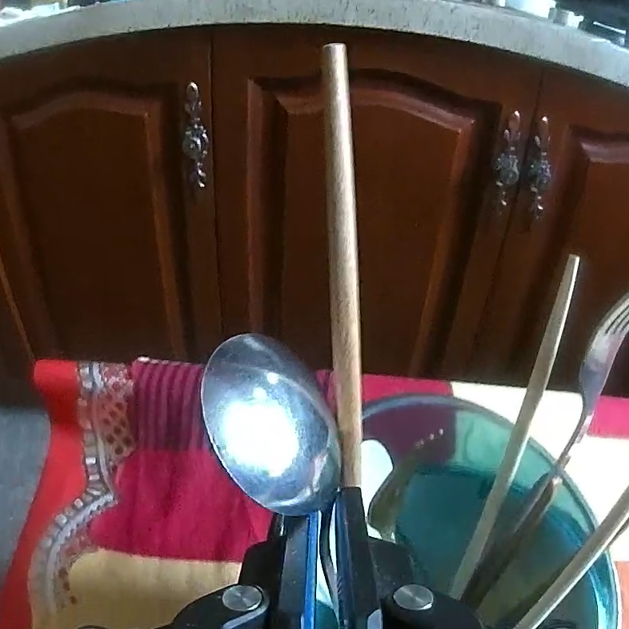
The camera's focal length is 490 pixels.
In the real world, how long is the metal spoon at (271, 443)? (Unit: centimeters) 4.4 cm
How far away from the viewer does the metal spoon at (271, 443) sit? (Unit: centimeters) 11.2 cm
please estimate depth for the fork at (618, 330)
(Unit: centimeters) 12.9 cm
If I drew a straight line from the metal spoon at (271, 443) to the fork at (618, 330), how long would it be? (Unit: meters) 0.106 m
